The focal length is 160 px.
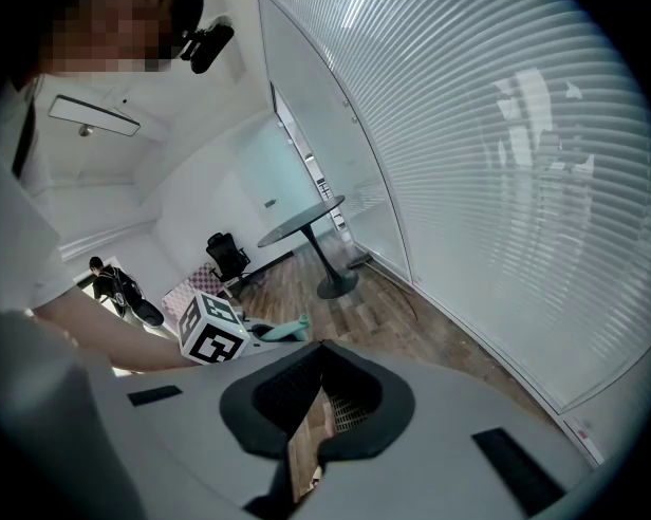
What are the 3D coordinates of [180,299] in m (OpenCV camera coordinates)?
(-2.134, 0.584, 1.837)

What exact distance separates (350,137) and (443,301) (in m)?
1.088

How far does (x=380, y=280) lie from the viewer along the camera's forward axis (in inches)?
49.91

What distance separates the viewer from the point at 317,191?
98.05 inches

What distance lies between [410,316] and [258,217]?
248.4 cm

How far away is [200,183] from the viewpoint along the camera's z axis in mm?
2082

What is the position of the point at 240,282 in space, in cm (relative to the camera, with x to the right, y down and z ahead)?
(-151.0, 40.5, 263.2)

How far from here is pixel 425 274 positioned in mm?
868

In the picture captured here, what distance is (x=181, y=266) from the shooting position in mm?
2405

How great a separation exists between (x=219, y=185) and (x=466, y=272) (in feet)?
10.107

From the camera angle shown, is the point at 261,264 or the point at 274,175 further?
the point at 261,264

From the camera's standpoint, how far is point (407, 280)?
3.565 feet

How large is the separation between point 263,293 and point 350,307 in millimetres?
1377

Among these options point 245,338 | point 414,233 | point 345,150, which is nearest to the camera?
point 245,338

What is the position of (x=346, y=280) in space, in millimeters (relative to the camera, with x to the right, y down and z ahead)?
(190, 191, 1463)

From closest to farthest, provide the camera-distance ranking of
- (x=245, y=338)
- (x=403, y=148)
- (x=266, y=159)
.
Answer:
(x=245, y=338), (x=403, y=148), (x=266, y=159)

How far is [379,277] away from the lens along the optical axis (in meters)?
1.307

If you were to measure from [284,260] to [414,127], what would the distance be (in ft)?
8.640

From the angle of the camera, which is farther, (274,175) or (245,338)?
(274,175)

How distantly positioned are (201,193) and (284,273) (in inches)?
76.44

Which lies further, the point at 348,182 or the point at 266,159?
the point at 266,159

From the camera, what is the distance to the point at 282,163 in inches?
88.65

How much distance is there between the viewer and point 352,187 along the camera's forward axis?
1.192 m
